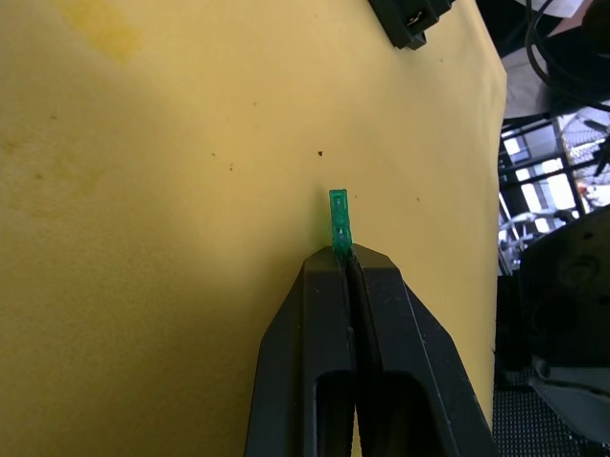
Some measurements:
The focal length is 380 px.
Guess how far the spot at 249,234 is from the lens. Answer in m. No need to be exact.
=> Around 0.08m.
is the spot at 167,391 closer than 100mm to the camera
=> Yes
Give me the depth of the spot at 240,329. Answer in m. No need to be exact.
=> The spot at 240,329 sits about 0.08m away.
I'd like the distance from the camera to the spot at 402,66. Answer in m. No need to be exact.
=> Its depth is about 0.20m.
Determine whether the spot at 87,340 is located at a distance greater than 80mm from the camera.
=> No
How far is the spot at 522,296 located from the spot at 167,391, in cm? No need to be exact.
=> It's about 29cm.
